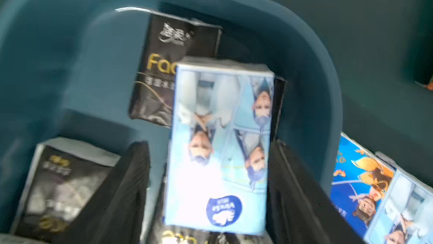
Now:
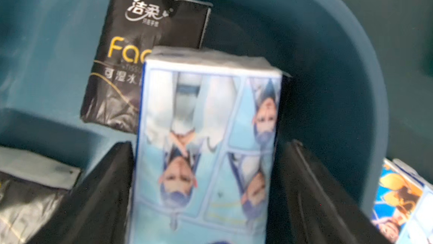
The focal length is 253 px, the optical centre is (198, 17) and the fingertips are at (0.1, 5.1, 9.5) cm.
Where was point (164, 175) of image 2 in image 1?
[190, 143]
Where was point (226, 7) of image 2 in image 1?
[232, 28]
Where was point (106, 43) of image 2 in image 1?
[145, 58]
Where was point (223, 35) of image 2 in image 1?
[231, 48]
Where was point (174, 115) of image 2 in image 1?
[197, 102]
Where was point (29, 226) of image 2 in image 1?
[88, 193]
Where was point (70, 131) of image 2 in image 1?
[114, 126]
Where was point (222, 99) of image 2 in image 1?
[230, 91]
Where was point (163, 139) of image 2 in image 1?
[189, 118]
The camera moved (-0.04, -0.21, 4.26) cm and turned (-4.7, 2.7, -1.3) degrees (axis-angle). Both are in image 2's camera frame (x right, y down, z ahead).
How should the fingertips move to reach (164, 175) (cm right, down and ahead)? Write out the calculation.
In image 1: (190, 143)
Lens distortion: small
With the camera's turn undone = (190, 143) rotated by (4.7, -2.7, 1.3) degrees = (176, 118)
Disparity in y = 118 - 175 = -57 px
Pixels from centre = 118 - 17 = 101 px
Depth = (focal length · move down - pixels from centre · move ahead) / disparity = (253 · (-0.21) - 101 · 4.26) / (-57) = (-53.13 - 430.26) / (-57) = -483.39 / (-57) = 8.5 cm
Right of the camera ≈ -1.2 cm
Down from the camera ≈ 4.9 cm
Offset = (right, down, depth) - fingertips = (-1.2, 4.9, 8.5) - (0.1, 5.1, 9.5) = (-1.3, -0.2, -1.0) cm
Between the fingers? yes
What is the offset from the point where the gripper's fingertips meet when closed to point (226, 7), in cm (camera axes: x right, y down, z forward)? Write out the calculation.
In image 1: (232, 28)
Lens distortion: small
With the camera's turn undone = (232, 28) rotated by (4.7, -2.7, 1.3) degrees = (220, 8)
Disparity in x = 220 - 226 = -6 px, too small to triangulate
Estimated depth ≈ 13.4 cm
Right of the camera = (x - centre x) · depth / focal length = (226 - 198) · 13.4 / 253 = 1.5 cm
Down from the camera = (y - centre y) · depth / focal length = (7 - 17) · 13.4 / 253 = -0.5 cm
Offset = (right, down, depth) - fingertips = (1.5, -0.5, 13.4) - (0.1, 5.1, 9.5) = (1.4, -5.6, 3.9) cm
Between the fingers? no
